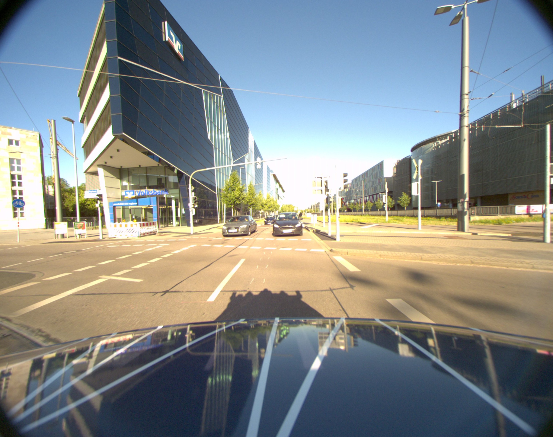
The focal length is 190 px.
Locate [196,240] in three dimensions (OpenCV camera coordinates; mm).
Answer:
(-5083, 1232, 12195)

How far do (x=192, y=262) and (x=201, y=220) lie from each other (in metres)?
20.5

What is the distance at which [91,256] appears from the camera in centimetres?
822

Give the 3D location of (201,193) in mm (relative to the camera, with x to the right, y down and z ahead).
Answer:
(-10253, -3654, 26155)

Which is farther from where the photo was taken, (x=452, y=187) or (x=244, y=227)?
(x=452, y=187)

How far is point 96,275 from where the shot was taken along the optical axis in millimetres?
5515

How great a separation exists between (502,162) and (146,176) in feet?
226

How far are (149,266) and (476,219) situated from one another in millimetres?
23737

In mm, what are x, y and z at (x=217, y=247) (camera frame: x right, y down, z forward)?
(-2917, 1295, 9418)

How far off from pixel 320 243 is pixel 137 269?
6.01m

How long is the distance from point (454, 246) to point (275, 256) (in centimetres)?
580

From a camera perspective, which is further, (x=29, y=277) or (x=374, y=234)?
(x=374, y=234)

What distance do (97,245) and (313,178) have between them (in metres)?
15.4

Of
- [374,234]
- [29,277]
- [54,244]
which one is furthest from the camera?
[54,244]

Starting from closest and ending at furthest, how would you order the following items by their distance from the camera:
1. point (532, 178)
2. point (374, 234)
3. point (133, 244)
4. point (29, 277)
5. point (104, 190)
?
point (29, 277)
point (374, 234)
point (133, 244)
point (104, 190)
point (532, 178)

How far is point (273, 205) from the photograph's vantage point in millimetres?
63429

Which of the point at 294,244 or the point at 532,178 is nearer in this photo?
the point at 294,244

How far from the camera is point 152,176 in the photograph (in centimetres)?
2650

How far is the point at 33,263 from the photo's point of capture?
293 inches

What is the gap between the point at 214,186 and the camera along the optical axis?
30468 mm

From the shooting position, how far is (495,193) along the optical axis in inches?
2054

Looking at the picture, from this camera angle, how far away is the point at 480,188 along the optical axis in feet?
156

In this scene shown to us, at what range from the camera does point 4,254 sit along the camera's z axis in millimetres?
9632
